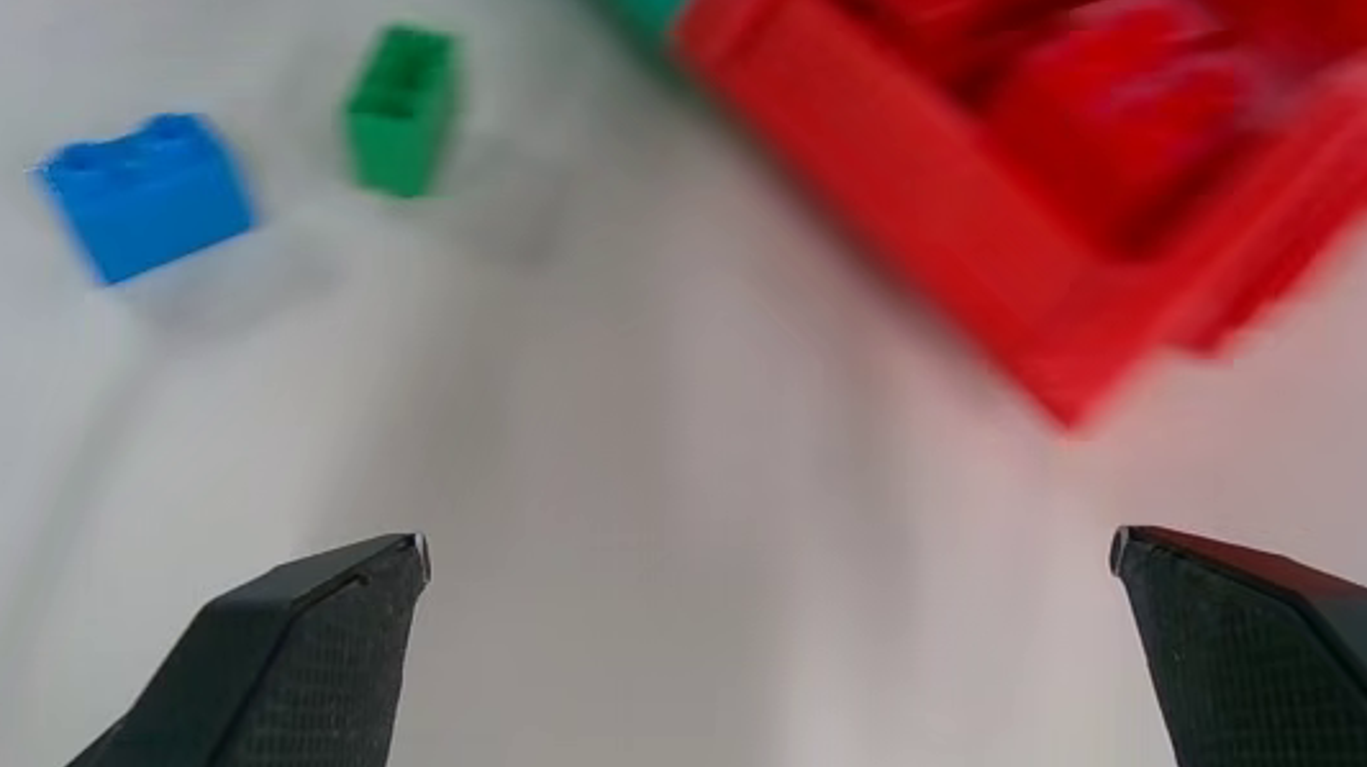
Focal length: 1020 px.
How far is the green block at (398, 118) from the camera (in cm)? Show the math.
Physical size: about 3.5 cm
Edge pixels: (376, 187), (427, 31)
Size in pixels = sqrt((427 - 376)^2 + (187 - 31)^2) = 164 px
Distance = focal length * physical size / size in pixels = 1020 * 3.5 / 164 = 21.8 cm
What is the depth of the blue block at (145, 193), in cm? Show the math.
Physical size: about 3.1 cm
Edge pixels: (70, 224), (232, 158)
Size in pixels = sqrt((232 - 70)^2 + (224 - 158)^2) = 175 px
Distance = focal length * physical size / size in pixels = 1020 * 3.1 / 175 = 18.1 cm
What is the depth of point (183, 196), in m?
0.193
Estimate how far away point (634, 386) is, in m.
0.207
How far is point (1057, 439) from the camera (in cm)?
20.9
